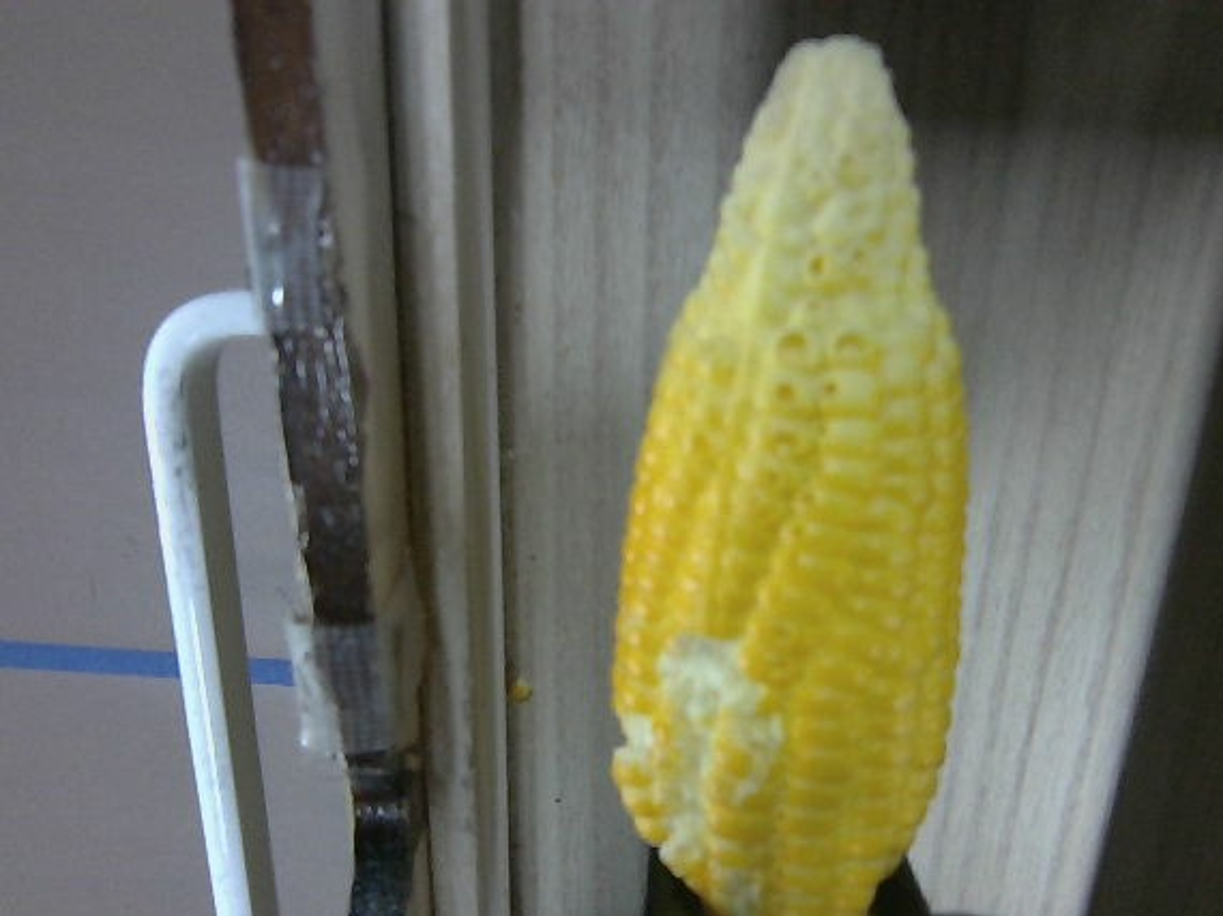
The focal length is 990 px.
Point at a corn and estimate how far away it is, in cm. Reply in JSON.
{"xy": [788, 621], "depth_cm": 11.8}
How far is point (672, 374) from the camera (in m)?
0.123
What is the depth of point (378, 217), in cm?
13.6
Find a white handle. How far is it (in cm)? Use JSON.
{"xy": [179, 391], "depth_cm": 16.5}
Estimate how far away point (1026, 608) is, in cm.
20.0
